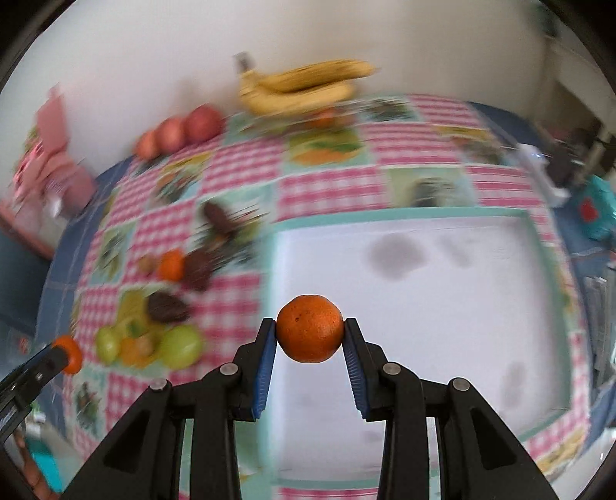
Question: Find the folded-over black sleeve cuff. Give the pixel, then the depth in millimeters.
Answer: This photo doesn't show any folded-over black sleeve cuff.

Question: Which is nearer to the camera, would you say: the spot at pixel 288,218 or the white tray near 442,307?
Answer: Between the spot at pixel 288,218 and the white tray near 442,307, the one more in the foreground is the white tray near 442,307.

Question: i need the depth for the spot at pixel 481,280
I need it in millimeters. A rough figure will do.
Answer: The distance between the lens and the spot at pixel 481,280 is 187 millimeters.

